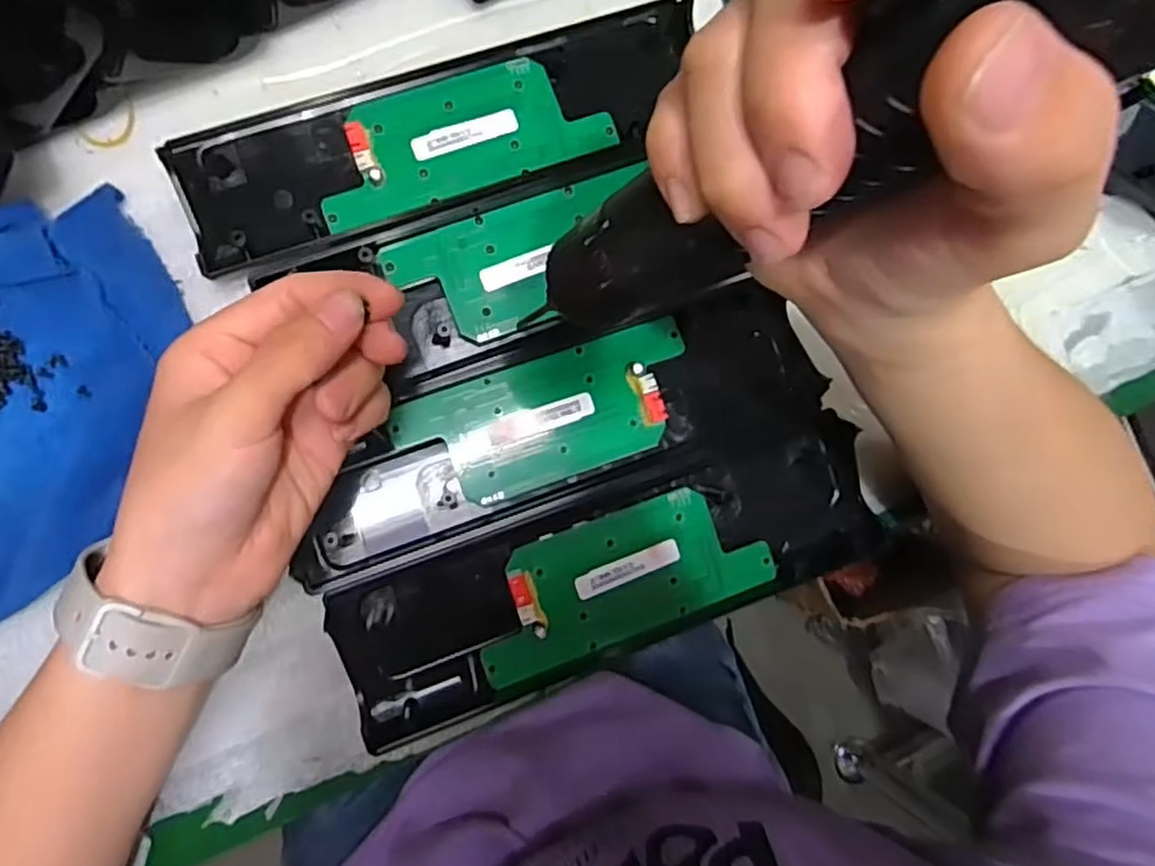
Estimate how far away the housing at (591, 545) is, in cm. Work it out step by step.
Edge pixels: (348, 673), (855, 466)
Actual size ≈ 24.4 cm
Apparent size = sqrt((855 - 348)^2 + (673 - 466)^2) = 548 px
Focal length ≈ 700 px
Depth = focal length * actual size / apparent size = 700 * 24.4 / 548 = 31.2 cm
